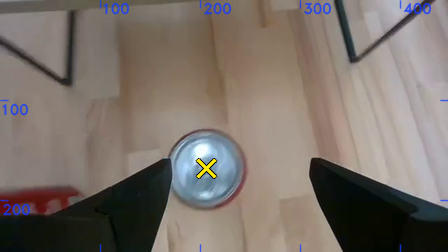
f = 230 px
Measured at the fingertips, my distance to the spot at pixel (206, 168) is 18.2 cm.
